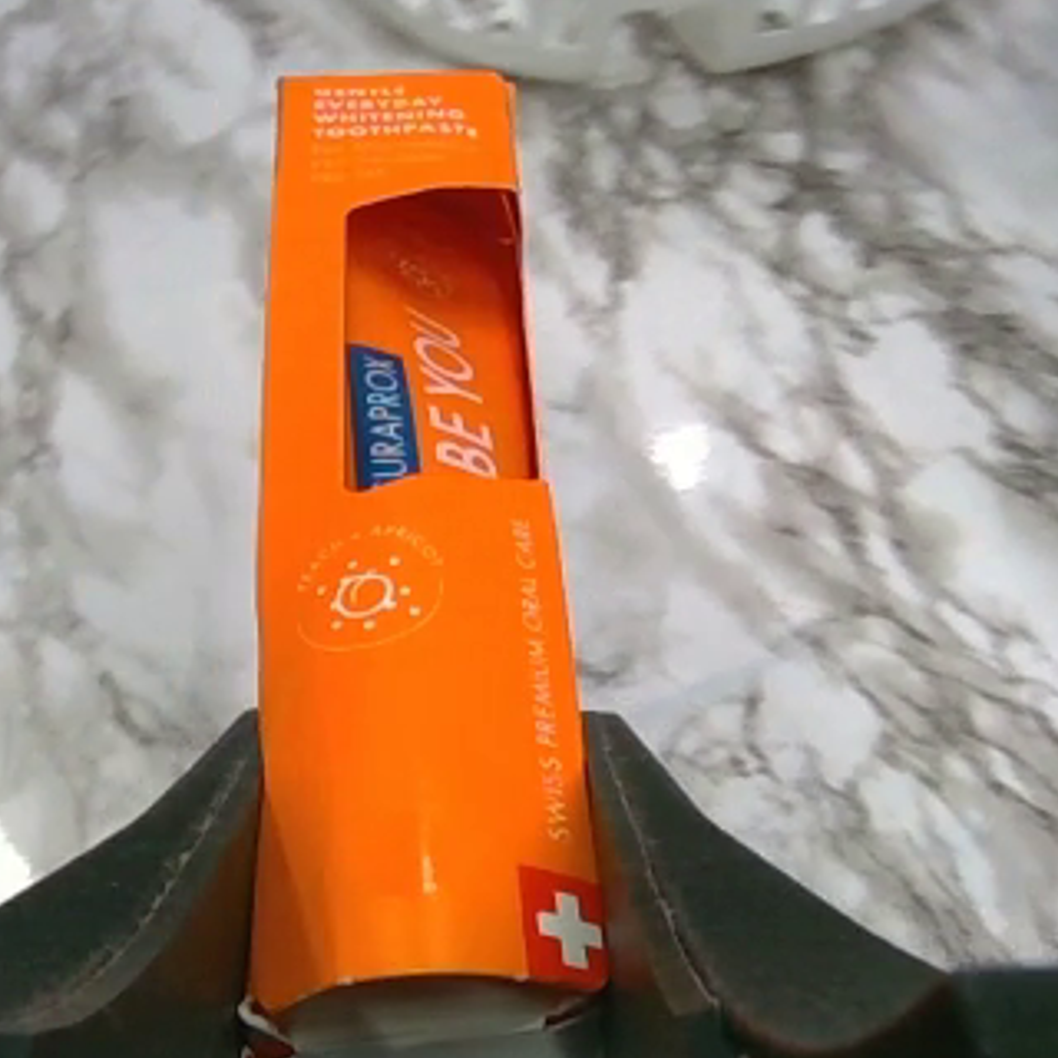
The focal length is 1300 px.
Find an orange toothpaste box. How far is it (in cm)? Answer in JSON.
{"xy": [428, 970], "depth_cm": 10.1}
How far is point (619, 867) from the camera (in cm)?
10.0
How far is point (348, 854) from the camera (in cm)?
11.0
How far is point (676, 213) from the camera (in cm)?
49.8
